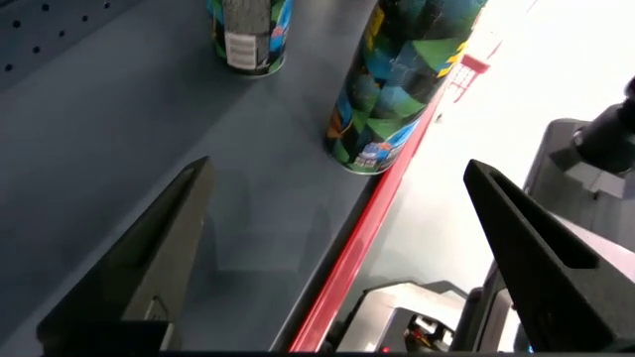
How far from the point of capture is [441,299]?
3.207ft

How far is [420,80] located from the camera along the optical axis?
181mm

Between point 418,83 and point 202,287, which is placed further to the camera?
point 202,287

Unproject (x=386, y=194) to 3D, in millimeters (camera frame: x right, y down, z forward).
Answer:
(60, 8, 282)

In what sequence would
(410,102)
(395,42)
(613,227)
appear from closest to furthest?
(395,42) → (410,102) → (613,227)

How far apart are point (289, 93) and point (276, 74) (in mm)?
26

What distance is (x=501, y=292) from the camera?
41.1 cm

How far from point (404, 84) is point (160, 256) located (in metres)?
0.154

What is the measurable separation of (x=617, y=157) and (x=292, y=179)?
0.486 metres

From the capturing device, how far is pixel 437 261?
1.188m

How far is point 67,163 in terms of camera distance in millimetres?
242

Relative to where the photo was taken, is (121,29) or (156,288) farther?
(121,29)

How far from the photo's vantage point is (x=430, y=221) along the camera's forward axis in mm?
1296

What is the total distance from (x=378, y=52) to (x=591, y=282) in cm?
14.3

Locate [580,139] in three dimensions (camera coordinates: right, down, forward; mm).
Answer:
(402, -72, 492)

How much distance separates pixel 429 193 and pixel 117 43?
1260 millimetres

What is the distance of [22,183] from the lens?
9.06 inches

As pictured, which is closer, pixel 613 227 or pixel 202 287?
pixel 202 287

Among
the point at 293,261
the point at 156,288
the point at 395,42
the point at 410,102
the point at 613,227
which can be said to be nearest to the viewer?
the point at 156,288

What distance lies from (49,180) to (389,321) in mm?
919

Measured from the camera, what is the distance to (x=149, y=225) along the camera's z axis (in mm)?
89

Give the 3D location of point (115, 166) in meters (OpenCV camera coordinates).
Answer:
(-0.153, -0.015, 0.246)

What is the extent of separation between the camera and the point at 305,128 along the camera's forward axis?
28.5 centimetres
